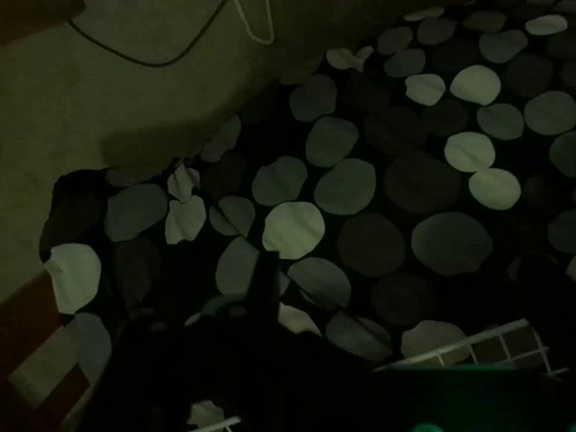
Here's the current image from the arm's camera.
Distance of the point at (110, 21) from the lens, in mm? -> 1197 mm
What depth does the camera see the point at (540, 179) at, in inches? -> 19.0 in
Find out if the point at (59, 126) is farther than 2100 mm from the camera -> no
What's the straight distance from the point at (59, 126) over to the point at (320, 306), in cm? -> 113.9 cm
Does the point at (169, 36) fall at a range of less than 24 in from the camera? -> no
